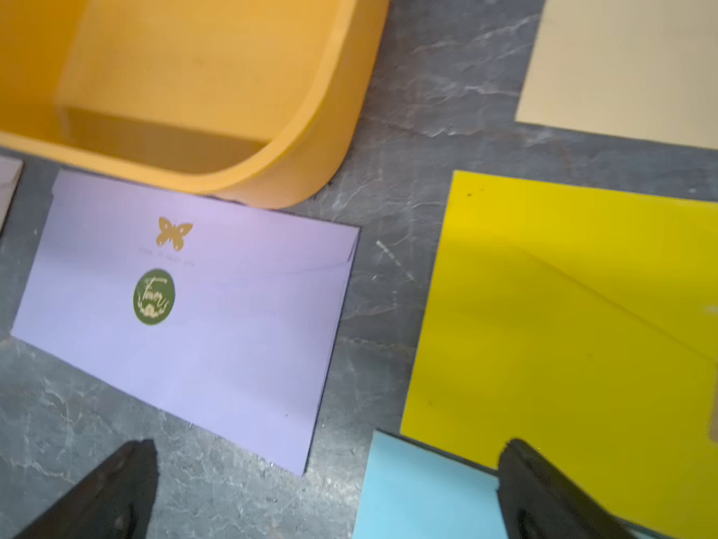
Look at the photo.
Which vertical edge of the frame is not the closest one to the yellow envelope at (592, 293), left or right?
Left
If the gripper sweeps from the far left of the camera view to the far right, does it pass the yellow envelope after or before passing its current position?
After
